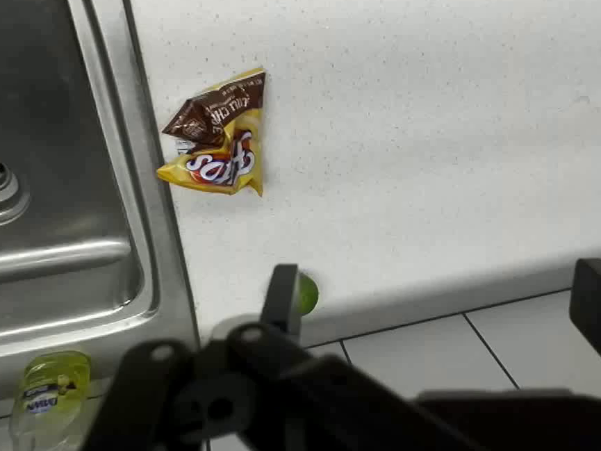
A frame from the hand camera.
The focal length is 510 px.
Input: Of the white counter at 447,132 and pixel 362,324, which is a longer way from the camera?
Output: Pixel 362,324
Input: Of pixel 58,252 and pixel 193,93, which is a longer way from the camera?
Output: Pixel 58,252
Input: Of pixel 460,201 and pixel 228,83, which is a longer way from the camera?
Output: Pixel 460,201
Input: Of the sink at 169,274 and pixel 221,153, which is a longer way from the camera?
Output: The sink at 169,274
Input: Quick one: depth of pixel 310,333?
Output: About 73 cm
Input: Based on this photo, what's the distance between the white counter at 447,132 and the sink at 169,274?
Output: About 38 cm
